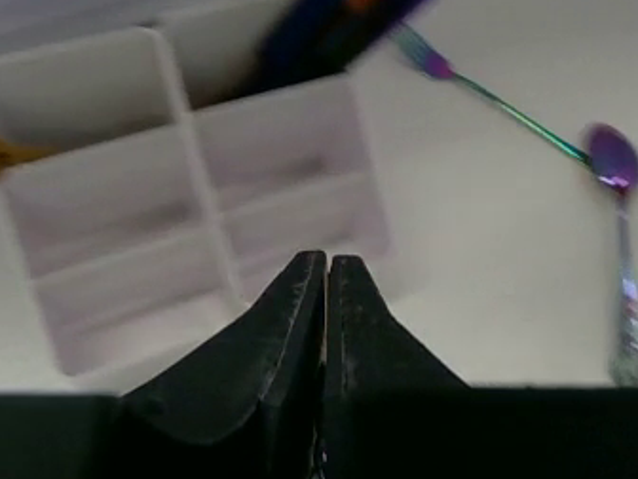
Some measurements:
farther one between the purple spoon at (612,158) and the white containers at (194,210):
The purple spoon.
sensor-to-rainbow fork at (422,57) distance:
21.4 in.
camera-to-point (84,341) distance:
16.9 in.
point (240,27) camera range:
16.1 in.
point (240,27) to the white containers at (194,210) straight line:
4.2 in.
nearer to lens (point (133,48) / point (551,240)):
Point (133,48).
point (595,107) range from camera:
22.1 in.
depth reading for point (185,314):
17.4 in.
